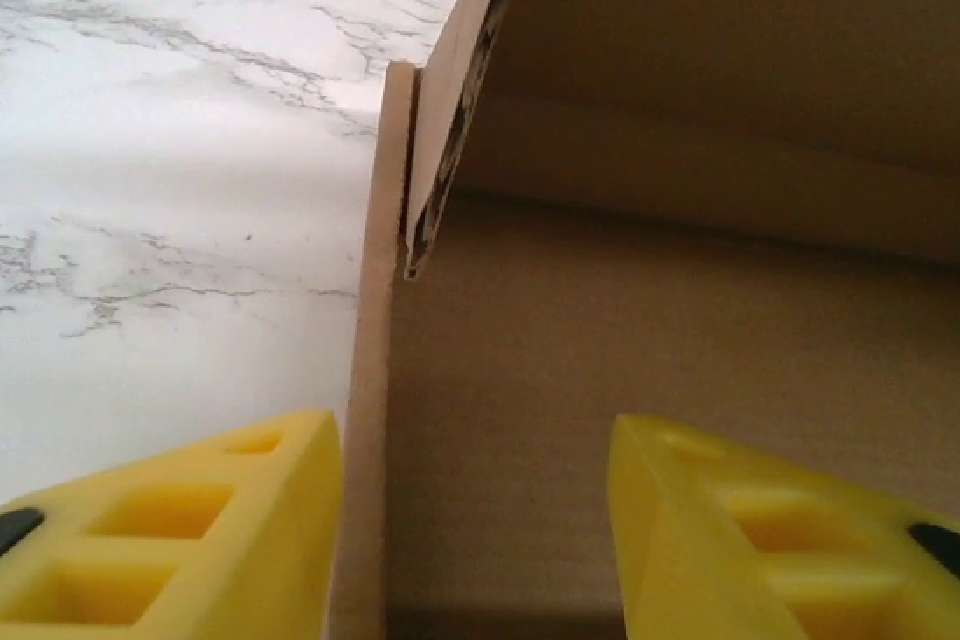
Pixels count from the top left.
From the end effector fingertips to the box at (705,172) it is 5.3 inches.
